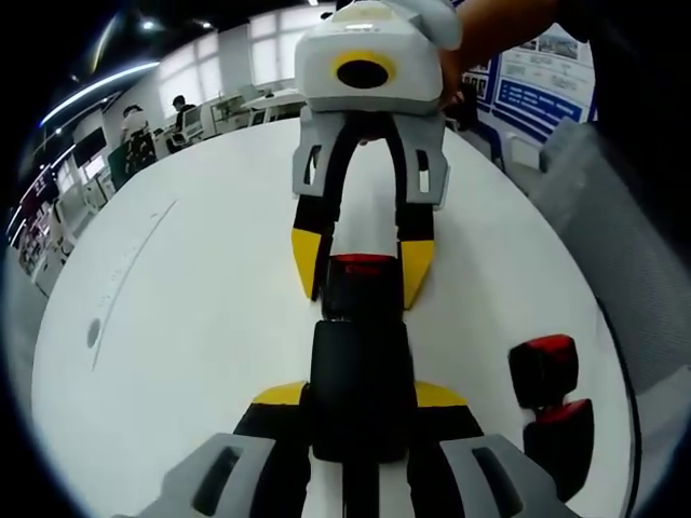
is the spot at pixel x=200, y=290 closer than 8 centimeters to the camera
Answer: no
Determine whether the spot at pixel x=411, y=380 or the spot at pixel x=353, y=171 is closer to the camera.
Answer: the spot at pixel x=411, y=380
how far behind the spot at pixel x=272, y=342, depth-wise, is the spot at pixel x=356, y=158?
Answer: approximately 18 centimeters
Which of these is closer to the viewer: the spot at pixel x=288, y=232 or the spot at pixel x=478, y=337?
Answer: the spot at pixel x=478, y=337
The spot at pixel x=411, y=380 is how far from the spot at pixel x=288, y=232?
Answer: approximately 17 centimeters
